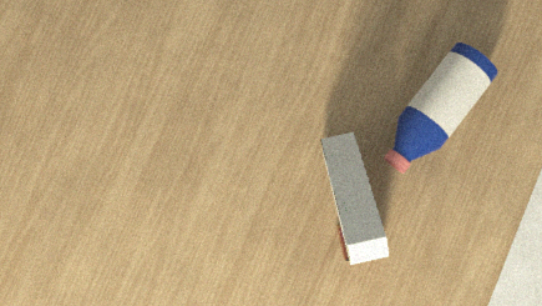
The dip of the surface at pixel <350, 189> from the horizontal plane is 45 deg.
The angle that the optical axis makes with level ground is 84 deg.
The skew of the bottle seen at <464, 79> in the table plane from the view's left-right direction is 51 deg.
